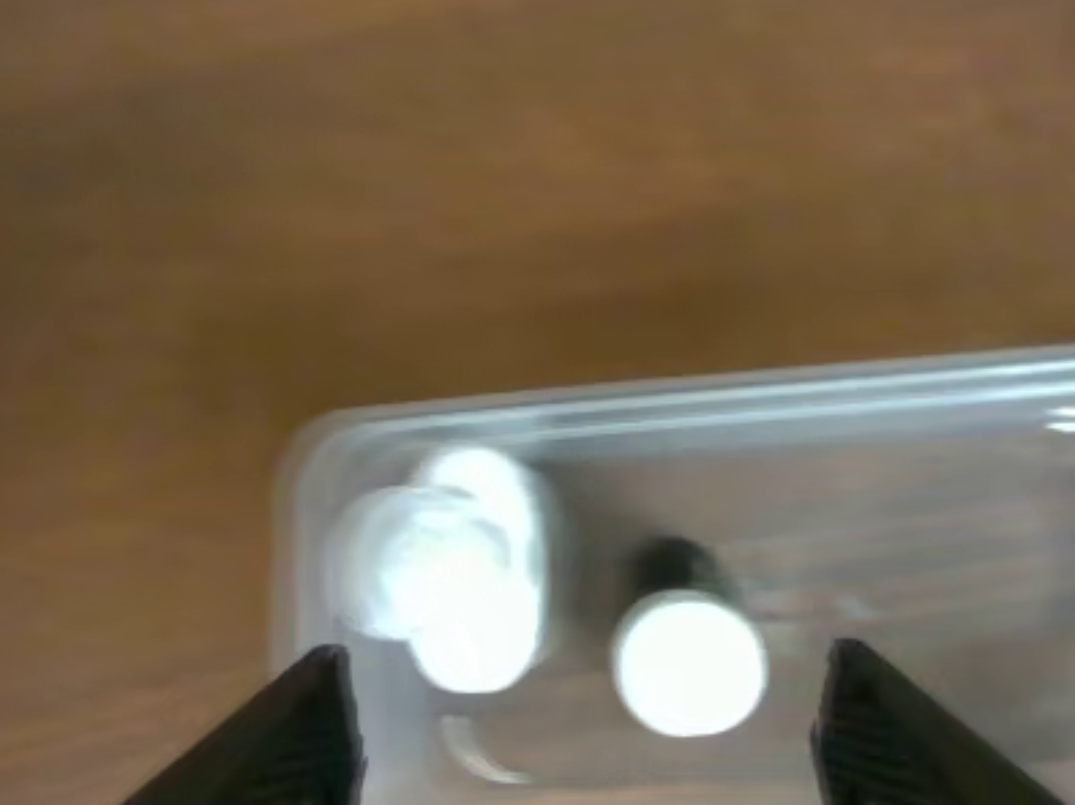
the white cap at pixel (688, 648) broader than 8 centimetres
Yes or no?
Answer:
No
Give me the range from the camera to the white cap at pixel (688, 648). Use centimetres. Digits only.
Answer:
19.7
